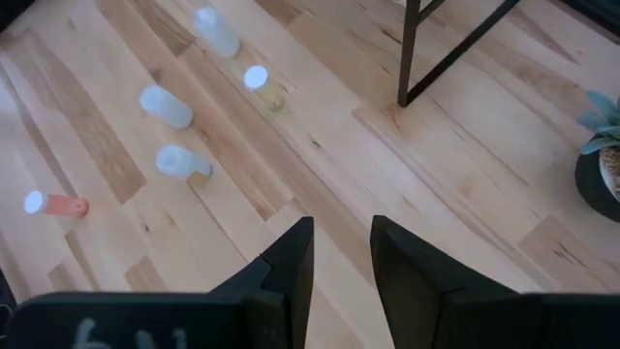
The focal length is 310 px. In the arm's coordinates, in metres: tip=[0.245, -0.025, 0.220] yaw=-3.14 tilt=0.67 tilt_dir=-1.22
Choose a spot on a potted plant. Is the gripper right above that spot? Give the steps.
Potted plant: pixel (597, 173)
Where the gripper would land: (382, 251)
Error right in the image ~ 0.178 m
Error up in the image ~ 0.060 m
Image right, in the arm's axes = (cos(yaw), sin(yaw)) = (cos(-3.14), sin(-3.14)) = (-1.000, -0.002)
Image up, in the arm's axes = (-sin(yaw), cos(yaw)) = (0.002, -1.000)
Move = error right * image right + error up * image up = 0.178 * (-1.000, -0.002) + 0.060 * (0.002, -1.000) = (-0.178, -0.060) m
Goal = tip + move = (0.245, -0.025) + (-0.178, -0.060) = (0.067, -0.085) m
Distance to move = sqrt((-0.178)**2 + (-0.060)**2) = 0.188 m
Lined up (within 0.02 m)? 0.188 >= 0.02, so no
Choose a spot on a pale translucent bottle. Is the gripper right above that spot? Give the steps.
Pale translucent bottle: pixel (262, 85)
Where the gripper would land: (382, 251)
Error right in the image ~ -0.110 m
Error up in the image ~ 0.165 m
Image right, in the arm's axes = (cos(yaw), sin(yaw)) = (cos(-3.14), sin(-3.14)) = (-1.000, -0.002)
Image up, in the arm's axes = (-sin(yaw), cos(yaw)) = (0.002, -1.000)
Move = error right * image right + error up * image up = -0.110 * (-1.000, -0.002) + 0.165 * (0.002, -1.000) = (0.110, -0.165) m
Goal = tip + move = (0.245, -0.025) + (0.110, -0.165) = (0.355, -0.190) m
Distance to move = sqrt(0.110**2 + (-0.165)**2) = 0.198 m
Lined up (within 0.02 m)? 0.198 >= 0.02, so no
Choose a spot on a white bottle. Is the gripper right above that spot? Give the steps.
White bottle: pixel (160, 103)
Where the gripper would land: (382, 251)
Error right in the image ~ -0.233 m
Error up in the image ~ 0.160 m
Image right, in the arm's axes = (cos(yaw), sin(yaw)) = (cos(-3.14), sin(-3.14)) = (-1.000, -0.002)
Image up, in the arm's axes = (-sin(yaw), cos(yaw)) = (0.002, -1.000)
Move = error right * image right + error up * image up = -0.233 * (-1.000, -0.002) + 0.160 * (0.002, -1.000) = (0.233, -0.160) m
Goal = tip + move = (0.245, -0.025) + (0.233, -0.160) = (0.478, -0.185) m
Distance to move = sqrt(0.233**2 + (-0.160)**2) = 0.283 m
Lined up (within 0.02 m)? 0.283 >= 0.02, so no
